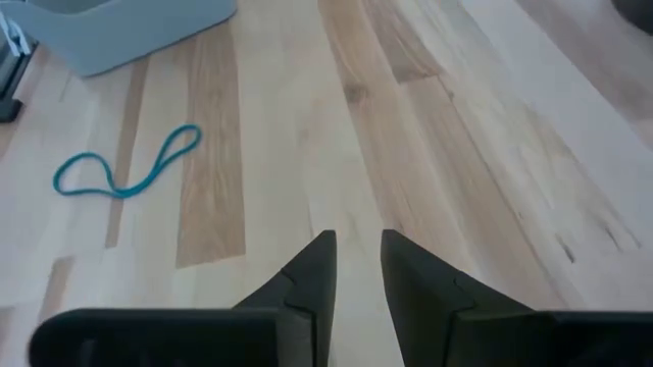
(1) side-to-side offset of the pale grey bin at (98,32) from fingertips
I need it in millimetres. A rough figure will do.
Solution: 219 left
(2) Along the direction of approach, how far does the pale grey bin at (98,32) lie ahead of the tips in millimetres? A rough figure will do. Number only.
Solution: 229
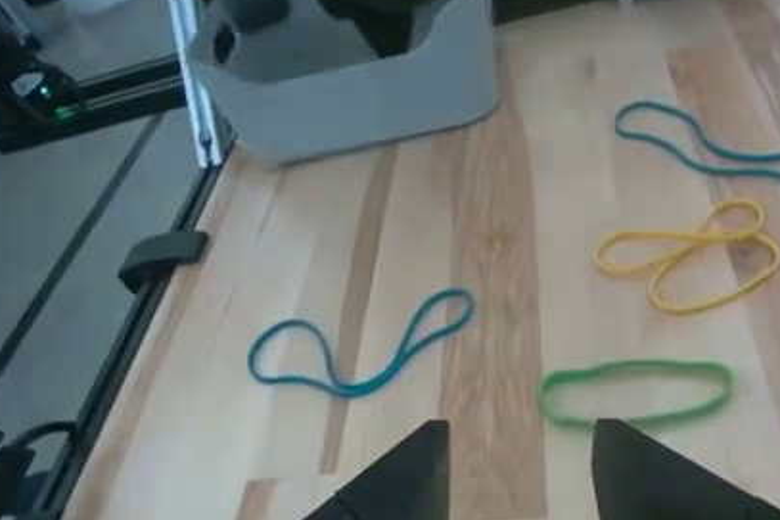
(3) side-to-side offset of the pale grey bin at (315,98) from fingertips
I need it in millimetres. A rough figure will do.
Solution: 102 left
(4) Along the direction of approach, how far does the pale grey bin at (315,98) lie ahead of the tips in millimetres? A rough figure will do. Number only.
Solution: 306
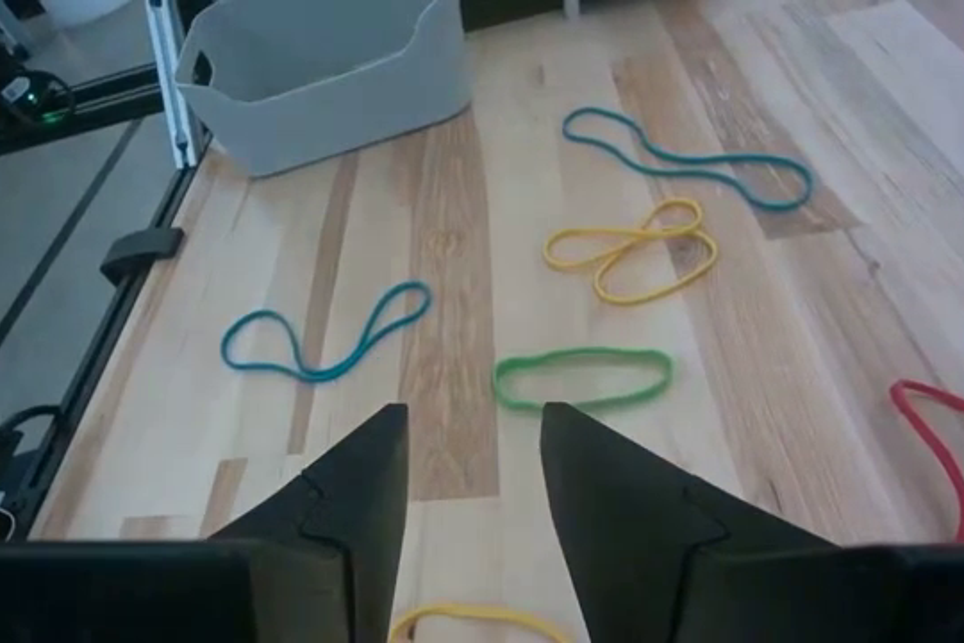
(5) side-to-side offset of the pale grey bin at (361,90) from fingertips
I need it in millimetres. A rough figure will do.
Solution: 50 left
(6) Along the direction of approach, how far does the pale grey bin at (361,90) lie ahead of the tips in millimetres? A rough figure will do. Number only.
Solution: 300
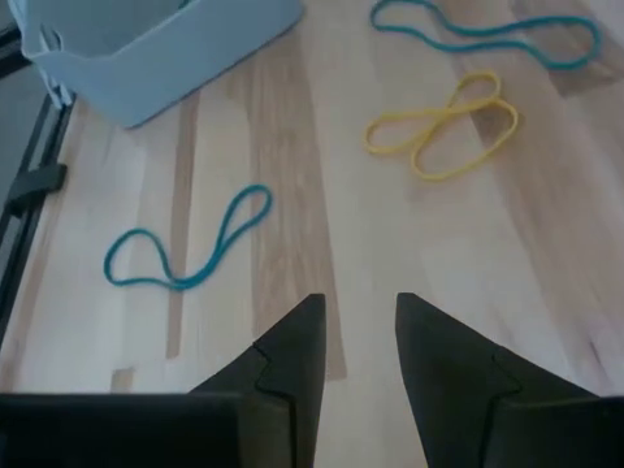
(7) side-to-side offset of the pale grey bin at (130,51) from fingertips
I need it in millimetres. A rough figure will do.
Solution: 141 left
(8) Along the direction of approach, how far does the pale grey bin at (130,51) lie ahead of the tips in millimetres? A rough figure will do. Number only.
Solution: 214
